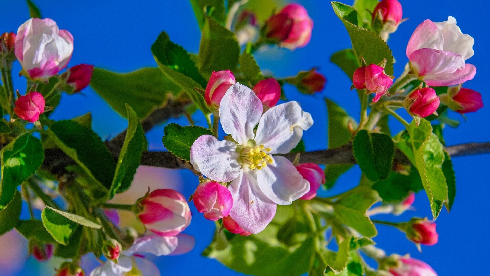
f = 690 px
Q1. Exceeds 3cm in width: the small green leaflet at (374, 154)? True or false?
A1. False.

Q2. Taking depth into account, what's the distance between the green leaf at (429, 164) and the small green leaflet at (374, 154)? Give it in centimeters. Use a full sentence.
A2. As the crow flies, the green leaf at (429, 164) to the small green leaflet at (374, 154) is 1.7cm.

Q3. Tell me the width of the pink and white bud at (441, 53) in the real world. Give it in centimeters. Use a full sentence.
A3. For the pink and white bud at (441, 53), the width is 2.1cm.

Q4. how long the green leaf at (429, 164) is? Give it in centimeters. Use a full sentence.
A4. End to end, the green leaf at (429, 164) spans about 2.8cm.

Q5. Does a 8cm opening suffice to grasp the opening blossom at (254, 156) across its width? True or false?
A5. True.

